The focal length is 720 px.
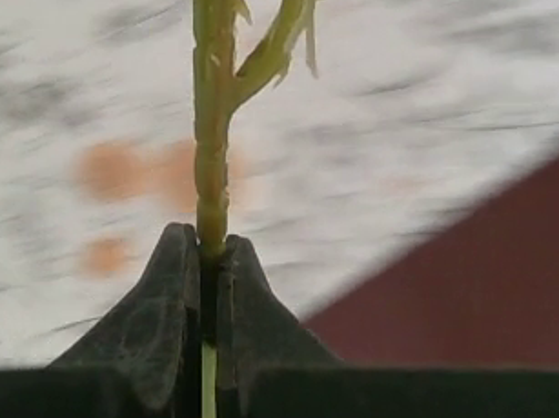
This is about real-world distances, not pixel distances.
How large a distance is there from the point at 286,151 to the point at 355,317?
0.290ft

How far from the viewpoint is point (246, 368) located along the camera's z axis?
8.1 cm

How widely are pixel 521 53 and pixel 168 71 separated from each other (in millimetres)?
176

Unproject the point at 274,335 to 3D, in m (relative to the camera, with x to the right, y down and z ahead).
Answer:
(-0.001, 0.016, 0.092)

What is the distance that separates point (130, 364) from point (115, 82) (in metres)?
0.251

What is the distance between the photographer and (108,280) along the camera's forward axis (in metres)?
0.325

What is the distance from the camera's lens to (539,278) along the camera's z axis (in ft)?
1.246

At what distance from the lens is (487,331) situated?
1.235 ft

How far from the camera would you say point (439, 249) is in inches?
14.33

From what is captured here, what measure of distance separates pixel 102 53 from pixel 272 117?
8.3 centimetres

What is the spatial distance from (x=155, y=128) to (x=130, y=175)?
0.025 metres

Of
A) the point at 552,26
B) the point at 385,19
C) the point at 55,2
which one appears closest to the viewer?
the point at 55,2

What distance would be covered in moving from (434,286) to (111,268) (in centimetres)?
15.8

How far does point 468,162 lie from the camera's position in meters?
0.362

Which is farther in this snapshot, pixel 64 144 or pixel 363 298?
pixel 363 298

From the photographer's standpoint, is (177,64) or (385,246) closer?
(177,64)

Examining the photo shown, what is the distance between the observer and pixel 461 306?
37.1 centimetres

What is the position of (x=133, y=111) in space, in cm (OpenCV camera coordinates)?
(-6.6, -4.4, 31.8)

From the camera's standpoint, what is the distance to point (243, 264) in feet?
0.402

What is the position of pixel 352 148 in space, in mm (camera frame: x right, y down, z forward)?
(34, -30, 346)

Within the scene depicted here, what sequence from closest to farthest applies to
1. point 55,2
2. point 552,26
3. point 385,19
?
1. point 55,2
2. point 385,19
3. point 552,26

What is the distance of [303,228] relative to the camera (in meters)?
0.345
